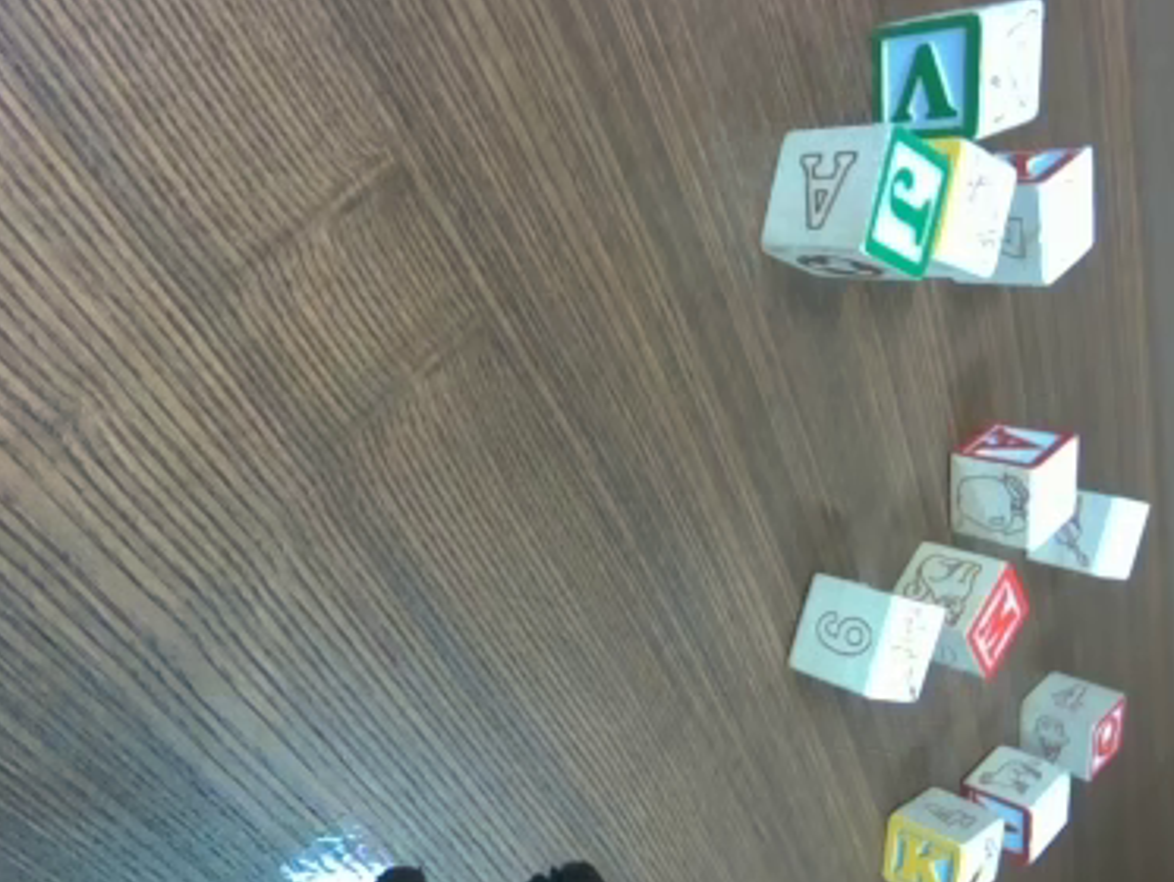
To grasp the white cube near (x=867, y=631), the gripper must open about 37mm.
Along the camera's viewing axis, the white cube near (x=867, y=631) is 292mm out.
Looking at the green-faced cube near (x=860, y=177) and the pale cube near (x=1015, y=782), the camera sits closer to the green-faced cube.
